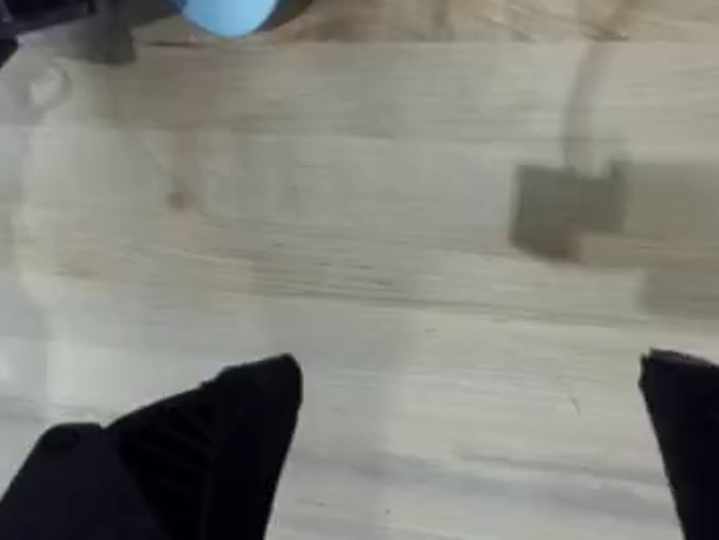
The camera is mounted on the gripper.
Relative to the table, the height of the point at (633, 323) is 0.0 in.
